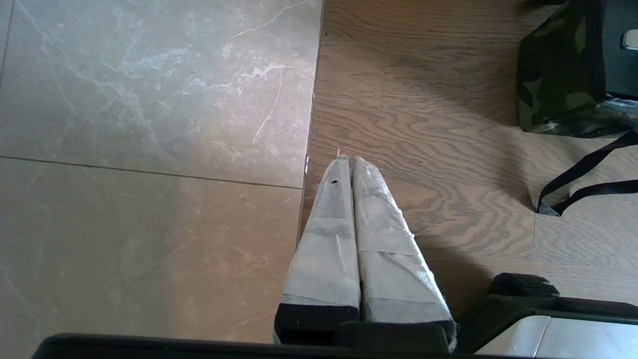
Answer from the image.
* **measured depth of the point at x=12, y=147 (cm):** 61.3
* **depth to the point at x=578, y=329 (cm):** 33.9
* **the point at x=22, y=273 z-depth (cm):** 60.0
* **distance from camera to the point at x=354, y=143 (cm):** 60.5
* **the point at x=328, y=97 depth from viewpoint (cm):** 61.0
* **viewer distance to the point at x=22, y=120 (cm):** 61.4
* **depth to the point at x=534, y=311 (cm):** 34.4
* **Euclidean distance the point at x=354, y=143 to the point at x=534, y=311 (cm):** 37.8
